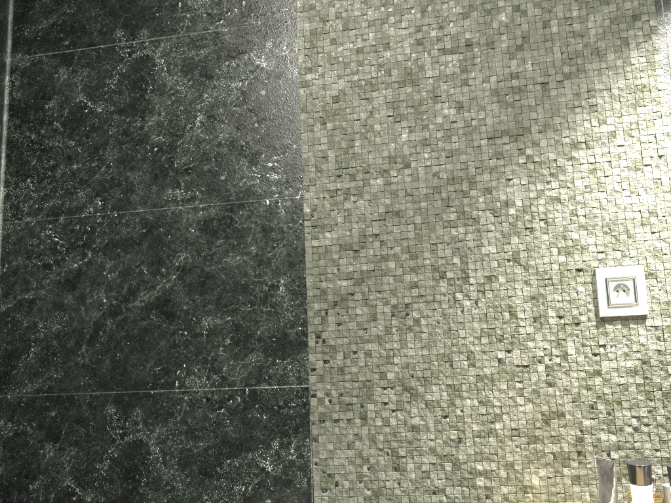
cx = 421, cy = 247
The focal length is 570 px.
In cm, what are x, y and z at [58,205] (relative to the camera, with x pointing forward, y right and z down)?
(183, -116, -13)

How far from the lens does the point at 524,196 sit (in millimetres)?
1584

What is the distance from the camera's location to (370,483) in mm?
1556

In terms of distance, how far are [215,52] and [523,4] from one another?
0.96m

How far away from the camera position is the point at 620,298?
1505 mm

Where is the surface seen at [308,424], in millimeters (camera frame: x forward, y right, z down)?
(1606, -316, 498)

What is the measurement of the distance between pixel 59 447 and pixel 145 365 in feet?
1.20

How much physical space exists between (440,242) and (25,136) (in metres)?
1.43

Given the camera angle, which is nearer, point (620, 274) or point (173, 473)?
point (620, 274)

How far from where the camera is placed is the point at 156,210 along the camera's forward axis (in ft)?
5.81

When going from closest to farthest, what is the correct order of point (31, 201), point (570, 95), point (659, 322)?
1. point (659, 322)
2. point (570, 95)
3. point (31, 201)

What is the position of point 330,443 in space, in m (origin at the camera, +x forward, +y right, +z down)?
(1.58, -0.25, 0.54)

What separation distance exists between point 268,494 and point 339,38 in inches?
52.8

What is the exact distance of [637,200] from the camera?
1.53m

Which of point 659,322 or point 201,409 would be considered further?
point 201,409

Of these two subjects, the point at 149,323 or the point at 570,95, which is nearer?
the point at 570,95

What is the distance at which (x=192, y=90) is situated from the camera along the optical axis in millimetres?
1803

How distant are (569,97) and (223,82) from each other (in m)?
1.05

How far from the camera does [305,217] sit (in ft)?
5.52

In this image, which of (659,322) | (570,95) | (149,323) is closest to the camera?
(659,322)

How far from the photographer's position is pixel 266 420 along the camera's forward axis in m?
1.63

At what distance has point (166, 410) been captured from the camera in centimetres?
168

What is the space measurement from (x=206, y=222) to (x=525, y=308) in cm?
98
